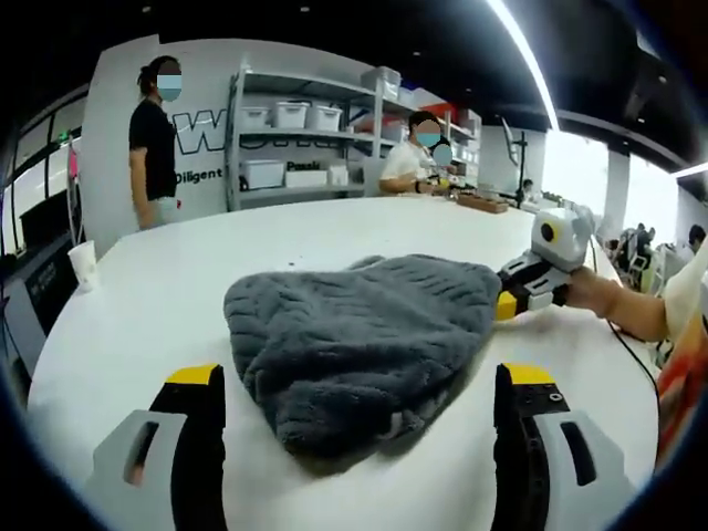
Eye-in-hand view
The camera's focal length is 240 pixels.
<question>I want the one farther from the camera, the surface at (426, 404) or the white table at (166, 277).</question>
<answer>The white table at (166, 277).</answer>
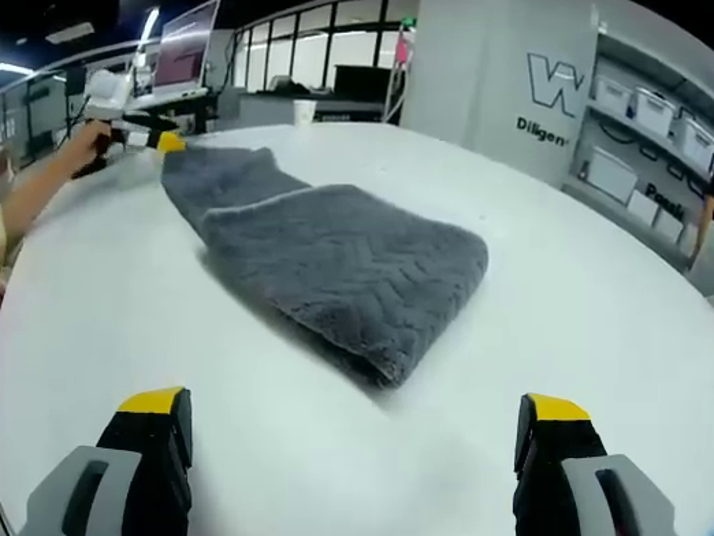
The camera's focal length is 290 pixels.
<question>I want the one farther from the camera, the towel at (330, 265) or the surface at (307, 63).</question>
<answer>The surface at (307, 63).</answer>
